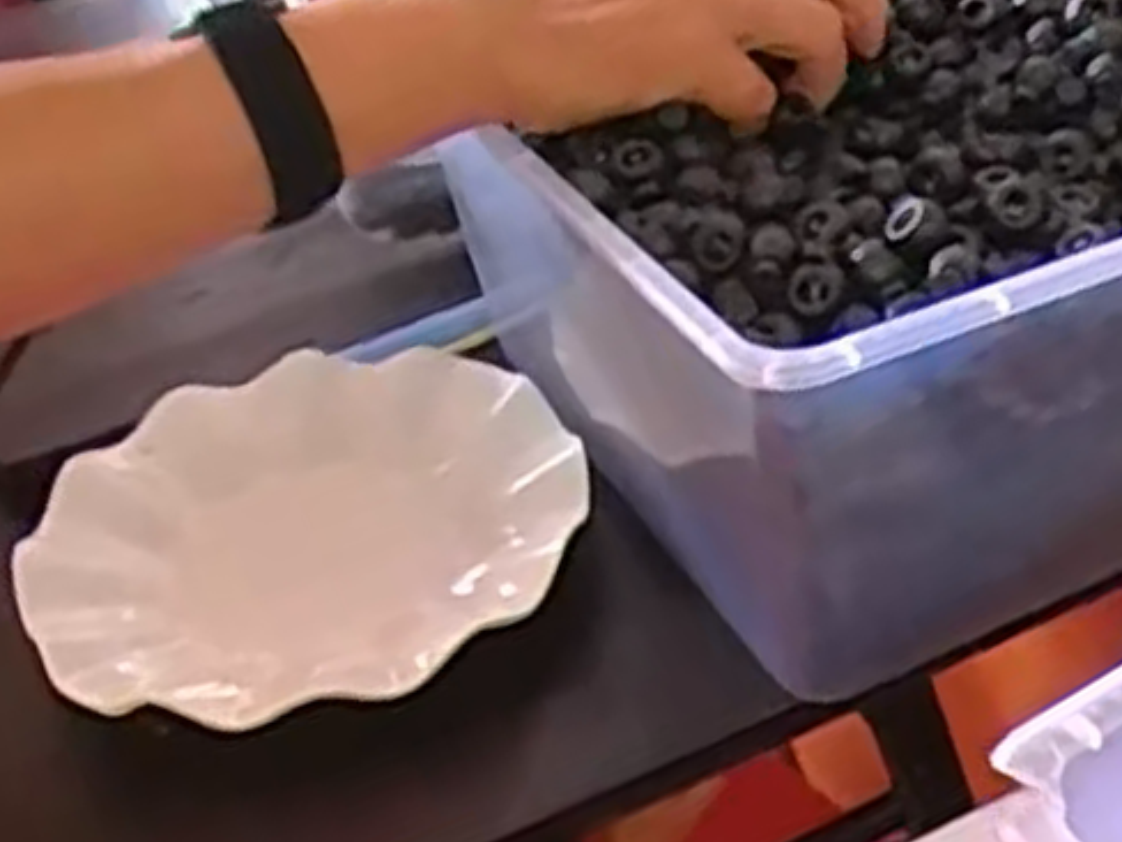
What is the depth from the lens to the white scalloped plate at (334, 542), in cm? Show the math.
Opposite edges: (13, 596), (588, 470)
Actual size across the line of sight ≈ 20.3 cm
Size in pixels = sqrt((588 - 13)^2 + (596 - 470)^2) = 589 px
Focal length ≈ 1630 px
Depth = focal length * actual size / size in pixels = 1630 * 20.3 / 589 = 56.2 cm
